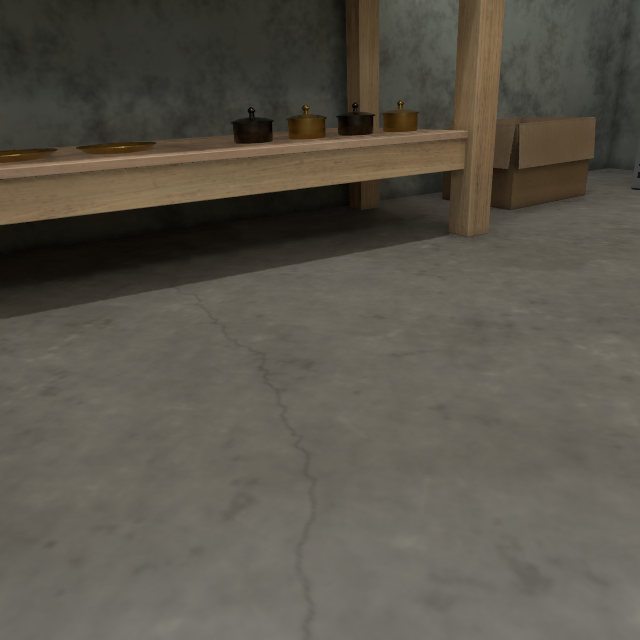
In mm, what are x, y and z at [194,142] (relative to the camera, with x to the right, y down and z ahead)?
(-288, -407, 1273)

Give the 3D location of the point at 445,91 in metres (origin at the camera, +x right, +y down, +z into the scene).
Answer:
(0.425, -0.774, 1.880)

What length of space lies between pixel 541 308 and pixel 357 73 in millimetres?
1021

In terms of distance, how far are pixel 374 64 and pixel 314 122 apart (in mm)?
532

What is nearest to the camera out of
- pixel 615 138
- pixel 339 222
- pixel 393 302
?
pixel 393 302

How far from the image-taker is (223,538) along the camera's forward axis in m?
0.444

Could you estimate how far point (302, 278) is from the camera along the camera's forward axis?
3.576 ft

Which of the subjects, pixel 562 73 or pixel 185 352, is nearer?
pixel 185 352

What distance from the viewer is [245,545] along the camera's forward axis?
436 millimetres

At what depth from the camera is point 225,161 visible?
3.357 ft

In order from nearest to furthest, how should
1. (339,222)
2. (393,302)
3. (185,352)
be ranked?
(185,352) < (393,302) < (339,222)

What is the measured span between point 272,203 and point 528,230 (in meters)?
0.745

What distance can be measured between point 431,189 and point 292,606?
1.777 meters

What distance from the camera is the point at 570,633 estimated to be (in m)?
0.354

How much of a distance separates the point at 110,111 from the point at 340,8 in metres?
0.732

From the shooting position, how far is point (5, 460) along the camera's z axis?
557 mm

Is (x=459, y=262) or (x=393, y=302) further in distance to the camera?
(x=459, y=262)

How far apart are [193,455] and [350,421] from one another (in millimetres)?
167

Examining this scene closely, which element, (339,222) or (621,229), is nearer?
(621,229)

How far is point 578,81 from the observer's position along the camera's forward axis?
7.120 ft

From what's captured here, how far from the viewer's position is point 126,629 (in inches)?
14.57

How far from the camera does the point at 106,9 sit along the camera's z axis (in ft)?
4.368

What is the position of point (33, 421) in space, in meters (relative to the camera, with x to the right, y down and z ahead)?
(-0.323, 0.114, 0.625)
